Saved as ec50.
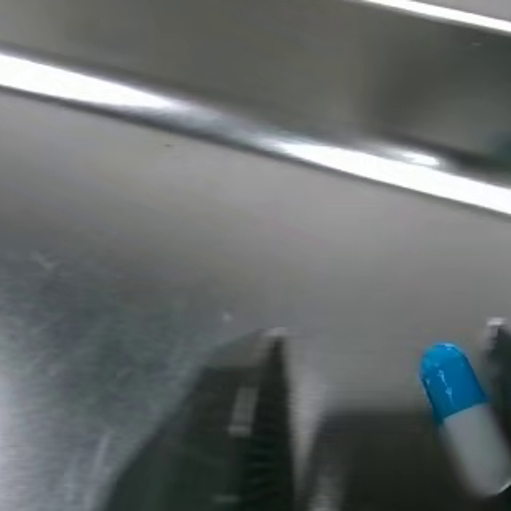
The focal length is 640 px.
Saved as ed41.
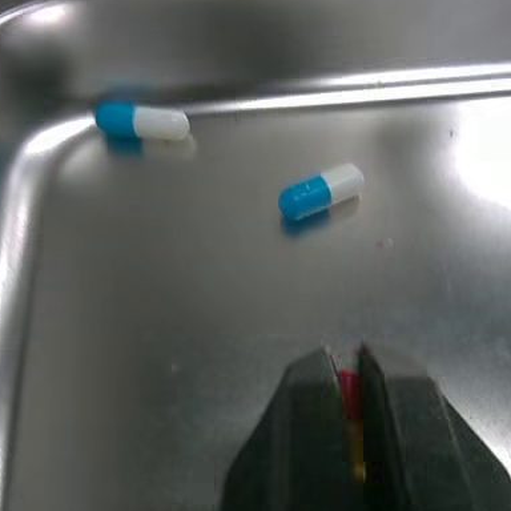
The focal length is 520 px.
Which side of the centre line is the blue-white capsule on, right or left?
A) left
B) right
B)
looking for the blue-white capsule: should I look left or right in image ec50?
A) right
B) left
A)
